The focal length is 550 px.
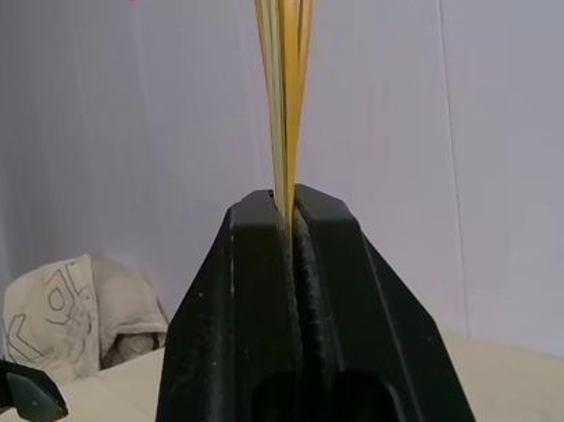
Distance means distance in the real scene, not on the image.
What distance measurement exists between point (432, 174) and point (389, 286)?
0.718 m

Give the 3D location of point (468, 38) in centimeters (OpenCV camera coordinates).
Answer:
(22.7, -21.2, 67.8)

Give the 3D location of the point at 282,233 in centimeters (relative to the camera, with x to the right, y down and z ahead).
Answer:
(0.0, 0.3, 7.7)

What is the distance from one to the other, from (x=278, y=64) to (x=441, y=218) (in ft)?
2.368

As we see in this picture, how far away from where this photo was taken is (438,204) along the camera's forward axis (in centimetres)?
76.7

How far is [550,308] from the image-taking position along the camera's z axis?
27.34 inches

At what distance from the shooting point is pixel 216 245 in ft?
0.251

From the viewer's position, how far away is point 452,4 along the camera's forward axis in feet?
2.234

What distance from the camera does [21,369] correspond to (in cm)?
29.1

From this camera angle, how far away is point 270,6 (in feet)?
0.253

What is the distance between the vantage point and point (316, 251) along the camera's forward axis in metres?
0.072

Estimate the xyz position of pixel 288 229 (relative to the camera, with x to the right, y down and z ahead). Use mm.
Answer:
(1, 3, 81)

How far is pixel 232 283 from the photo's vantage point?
0.067 meters

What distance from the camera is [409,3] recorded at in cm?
72.7

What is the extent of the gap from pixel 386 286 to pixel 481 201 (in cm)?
69.5
